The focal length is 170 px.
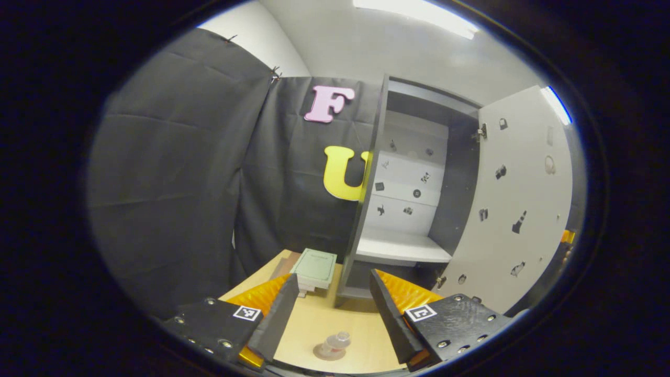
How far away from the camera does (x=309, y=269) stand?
67.6cm

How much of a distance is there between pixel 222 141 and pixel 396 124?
98.1cm

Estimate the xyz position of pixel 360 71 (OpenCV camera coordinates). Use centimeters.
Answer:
(46.2, -232.4, 216.1)

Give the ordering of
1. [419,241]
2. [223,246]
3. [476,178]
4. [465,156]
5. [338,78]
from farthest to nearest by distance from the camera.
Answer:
[338,78], [223,246], [419,241], [465,156], [476,178]

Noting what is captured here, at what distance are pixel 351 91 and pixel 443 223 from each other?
1098 millimetres

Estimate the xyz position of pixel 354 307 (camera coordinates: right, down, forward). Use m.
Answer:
(0.088, 0.582, 0.560)

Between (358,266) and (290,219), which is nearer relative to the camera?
(358,266)

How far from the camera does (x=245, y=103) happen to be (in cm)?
87.3

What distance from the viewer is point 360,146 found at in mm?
977

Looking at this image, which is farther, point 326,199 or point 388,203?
point 326,199

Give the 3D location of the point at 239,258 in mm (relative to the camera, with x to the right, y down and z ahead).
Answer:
(-702, 577, 1007)

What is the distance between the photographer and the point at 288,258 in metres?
0.800

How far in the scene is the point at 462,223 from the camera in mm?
462

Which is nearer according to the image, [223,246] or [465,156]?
[465,156]

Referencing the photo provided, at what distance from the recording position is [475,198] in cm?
41.9

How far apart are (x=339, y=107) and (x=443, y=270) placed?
1.174 metres

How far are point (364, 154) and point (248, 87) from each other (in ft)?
3.195

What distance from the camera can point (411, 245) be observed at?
1.905 feet

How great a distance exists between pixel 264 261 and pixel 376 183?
94.1 cm

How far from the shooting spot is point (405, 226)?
748mm

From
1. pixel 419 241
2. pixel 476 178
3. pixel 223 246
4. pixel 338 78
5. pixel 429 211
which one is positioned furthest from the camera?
pixel 338 78

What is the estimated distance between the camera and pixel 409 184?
29.13 inches

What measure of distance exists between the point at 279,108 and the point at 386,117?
29.86 inches
